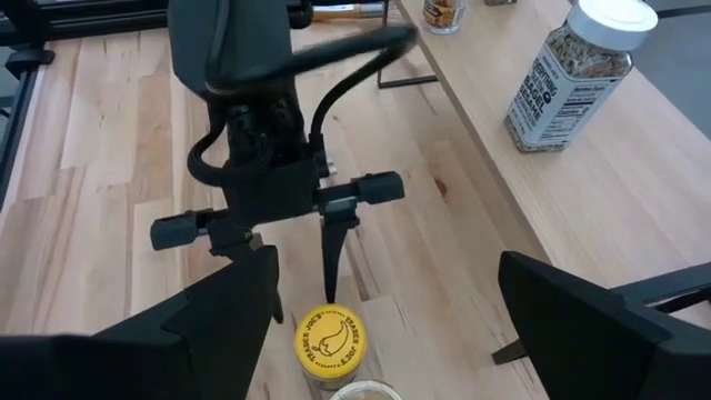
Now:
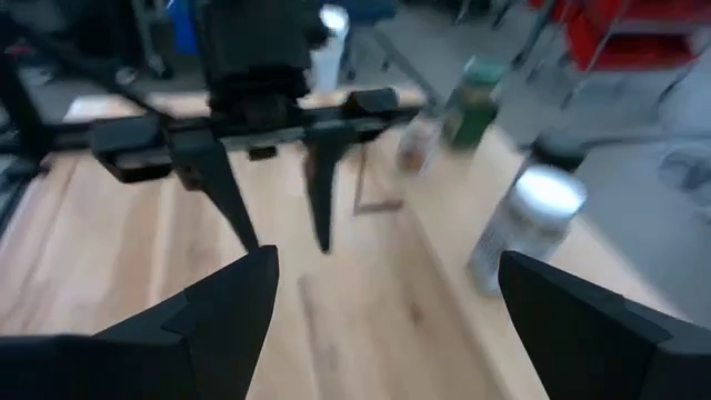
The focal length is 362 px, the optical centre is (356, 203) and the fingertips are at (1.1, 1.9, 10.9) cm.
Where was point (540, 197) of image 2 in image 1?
[602, 16]
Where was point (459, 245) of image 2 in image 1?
[495, 101]
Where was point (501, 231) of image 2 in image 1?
[546, 72]
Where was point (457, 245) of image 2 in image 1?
[492, 101]
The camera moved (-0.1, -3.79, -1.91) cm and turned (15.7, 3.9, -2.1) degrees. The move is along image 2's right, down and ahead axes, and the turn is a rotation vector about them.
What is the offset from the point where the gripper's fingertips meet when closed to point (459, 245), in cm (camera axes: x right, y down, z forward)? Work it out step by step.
Same point in image 1: (495, 101)
Lens distortion: small
Corrected for the turn = (495, 101) rotated by (-15.7, -3.9, 2.1) degrees = (465, 208)
Shift in y = 208 − 245 = -37 px
Pixels from centre = 208 − 203 = 5 px
Depth = (focal length × move down − pixels from centre × move ahead) ÷ shift = (362 × (-3.79) − 5 × (-1.91)) ÷ (-37) = (-1371.98 − (-9.55)) ÷ (-37) = -1362.43 ÷ (-37) = 36.8 cm
Right of the camera = (x − centre x) × depth ÷ focal length = (459 − 356) × 36.8 ÷ 362 = 10.5 cm
Down from the camera = (y − centre y) × depth ÷ focal length = (245 − 203) × 36.8 ÷ 362 = 4.3 cm
Offset = (right, down, depth) − fingertips = (10.5, 4.3, 36.8) − (1.1, 1.9, 10.9) = (9.4, 2.4, 25.9) cm
Would the fingertips close on that exact spot? no
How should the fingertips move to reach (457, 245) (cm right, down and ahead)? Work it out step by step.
Same point in image 1: (492, 101)
Lens distortion: small
Corrected for the turn = (492, 101) rotated by (-15.7, -3.9, 2.1) degrees = (462, 208)
Shift in y = 208 − 245 = -37 px
Pixels from centre = 208 − 203 = 5 px
Depth = (focal length × move down − pixels from centre × move ahead) ÷ shift = (362 × (-3.79) − 5 × (-1.91)) ÷ (-37) = (-1371.98 − (-9.55)) ÷ (-37) = -1362.43 ÷ (-37) = 36.8 cm
Right of the camera = (x − centre x) × depth ÷ focal length = (457 − 356) × 36.8 ÷ 362 = 10.3 cm
Down from the camera = (y − centre y) × depth ÷ focal length = (245 − 203) × 36.8 ÷ 362 = 4.3 cm
Offset = (right, down, depth) − fingertips = (10.3, 4.3, 36.8) − (1.1, 1.9, 10.9) = (9.2, 2.4, 25.9) cm
Would the fingertips close on that exact spot? no
